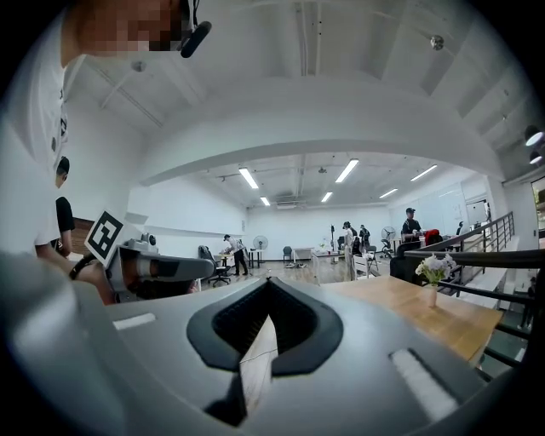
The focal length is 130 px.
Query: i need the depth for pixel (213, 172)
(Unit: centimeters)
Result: 333.2cm
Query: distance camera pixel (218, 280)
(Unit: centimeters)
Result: 334.9cm
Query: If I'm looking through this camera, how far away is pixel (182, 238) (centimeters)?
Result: 276.2cm
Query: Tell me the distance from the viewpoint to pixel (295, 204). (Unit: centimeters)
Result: 546.6cm
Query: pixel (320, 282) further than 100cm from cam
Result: yes
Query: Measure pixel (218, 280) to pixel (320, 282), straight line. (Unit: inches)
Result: 114.4in
